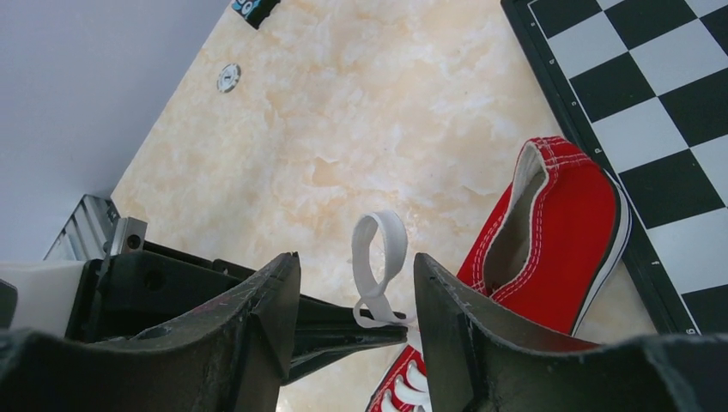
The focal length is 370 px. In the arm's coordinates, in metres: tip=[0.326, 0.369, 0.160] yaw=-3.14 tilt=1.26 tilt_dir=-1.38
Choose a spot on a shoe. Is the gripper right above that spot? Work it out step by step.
Shoe: at (547, 249)
Where the gripper would land: (455, 295)
Offset right in the image: about 0.067 m
Offset up in the image: about 0.011 m
Image right, in the arm's axes = (cos(yaw), sin(yaw)) = (cos(-3.14), sin(-3.14)) = (-1.000, -0.002)
Image up, in the arm's axes = (-sin(yaw), cos(yaw)) = (0.002, -1.000)
Move = offset right * image right + offset up * image up = 0.067 * (-1.000, -0.002) + 0.011 * (0.002, -1.000) = (-0.067, -0.011) m
Target = tip + move = (0.326, 0.369) + (-0.067, -0.011) = (0.259, 0.358) m
Distance to move = sqrt((-0.067)^2 + (-0.011)^2) = 0.068 m
Lined up (within 0.02 m)? 0.068 >= 0.02, so no
